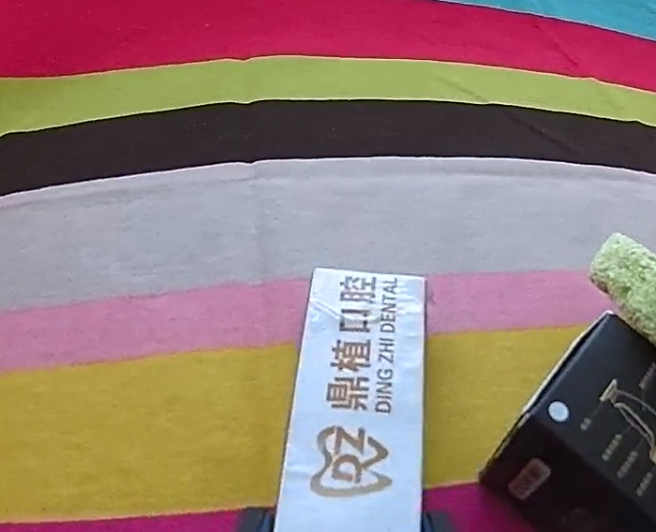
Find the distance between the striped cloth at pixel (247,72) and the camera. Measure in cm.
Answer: 25.6
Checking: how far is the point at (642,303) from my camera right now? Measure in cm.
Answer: 11.4
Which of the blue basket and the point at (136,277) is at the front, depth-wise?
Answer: Not in the image
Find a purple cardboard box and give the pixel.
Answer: Not in this picture
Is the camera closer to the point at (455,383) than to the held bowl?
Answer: Not in the image
